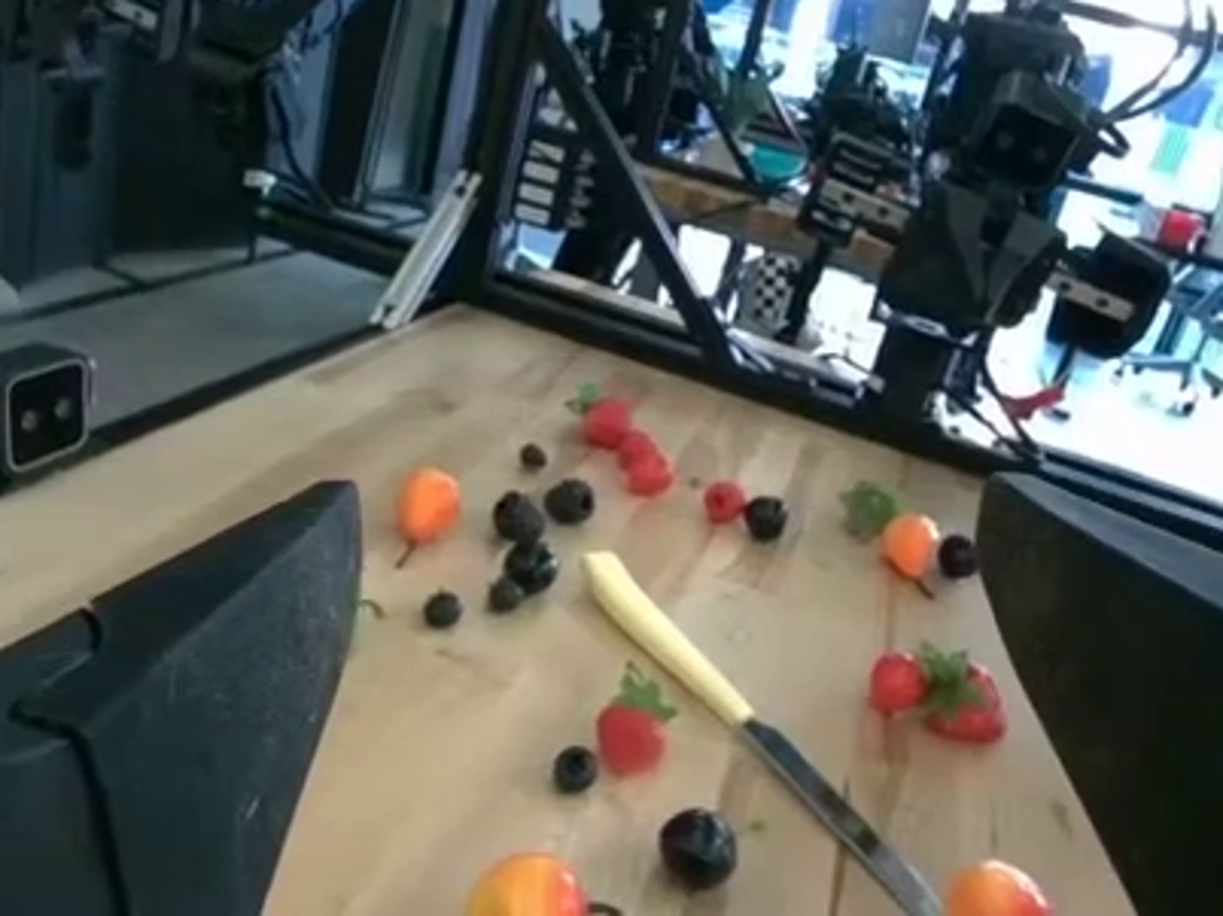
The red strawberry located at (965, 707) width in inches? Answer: 1.2
